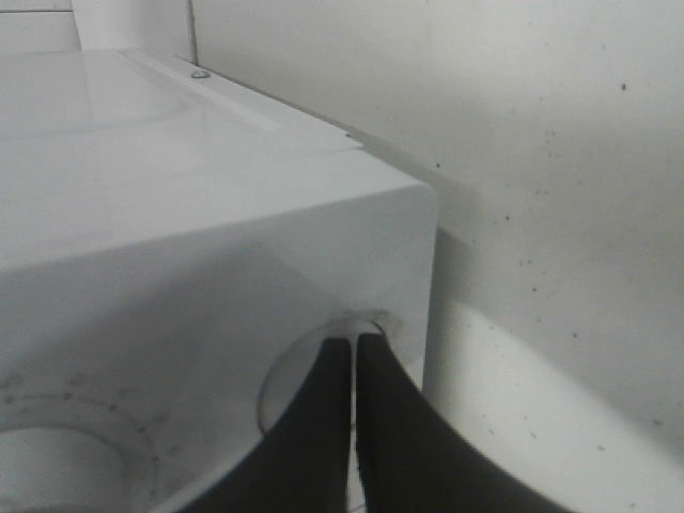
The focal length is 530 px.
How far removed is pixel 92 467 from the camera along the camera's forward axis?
8.8 centimetres

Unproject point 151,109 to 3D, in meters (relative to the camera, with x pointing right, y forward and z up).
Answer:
(-0.062, 0.174, 0.041)

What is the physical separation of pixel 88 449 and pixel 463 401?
0.097 m

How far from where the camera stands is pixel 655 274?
0.318ft

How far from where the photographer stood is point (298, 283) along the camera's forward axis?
10.5cm

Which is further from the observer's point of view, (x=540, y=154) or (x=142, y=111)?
(x=142, y=111)

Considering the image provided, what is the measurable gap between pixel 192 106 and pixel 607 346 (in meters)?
0.145

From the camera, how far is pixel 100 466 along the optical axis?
3.51 inches

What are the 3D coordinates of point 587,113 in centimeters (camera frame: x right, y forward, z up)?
(4.7, 10.4, 2.4)

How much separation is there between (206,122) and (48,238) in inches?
3.35

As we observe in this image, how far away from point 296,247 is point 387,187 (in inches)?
1.02

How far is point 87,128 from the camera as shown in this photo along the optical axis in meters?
0.147

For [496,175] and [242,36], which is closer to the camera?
[496,175]

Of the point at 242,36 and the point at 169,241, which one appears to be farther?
the point at 242,36

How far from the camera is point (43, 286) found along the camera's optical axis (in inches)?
3.23

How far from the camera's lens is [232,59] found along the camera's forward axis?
0.268m

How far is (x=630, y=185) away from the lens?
9.9 centimetres
